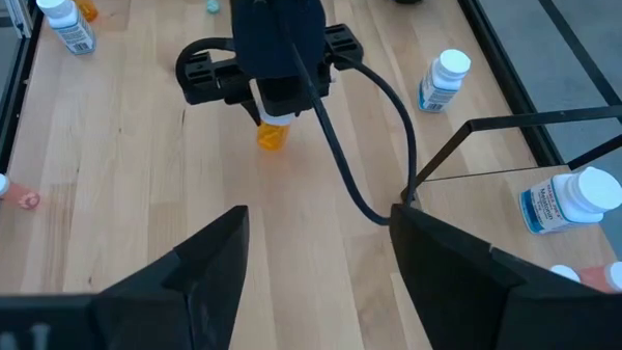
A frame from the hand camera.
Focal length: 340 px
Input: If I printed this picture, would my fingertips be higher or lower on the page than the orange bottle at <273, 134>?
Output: lower
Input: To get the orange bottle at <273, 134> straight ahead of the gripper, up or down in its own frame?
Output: down
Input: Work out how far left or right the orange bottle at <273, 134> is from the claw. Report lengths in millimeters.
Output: left: 31 millimeters
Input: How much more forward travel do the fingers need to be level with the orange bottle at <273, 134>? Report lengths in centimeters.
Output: roughly 31 centimeters
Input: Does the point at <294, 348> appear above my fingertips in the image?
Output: no
